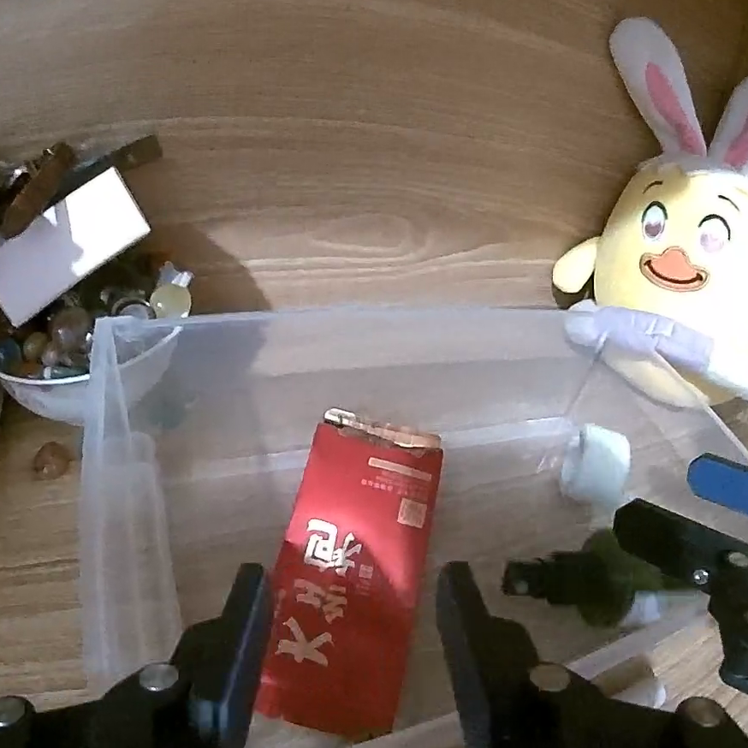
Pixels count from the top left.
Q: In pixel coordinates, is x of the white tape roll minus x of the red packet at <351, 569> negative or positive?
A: Positive.
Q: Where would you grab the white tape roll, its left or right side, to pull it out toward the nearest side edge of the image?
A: Right.
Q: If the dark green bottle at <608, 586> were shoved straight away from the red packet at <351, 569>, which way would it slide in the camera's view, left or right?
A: Right.
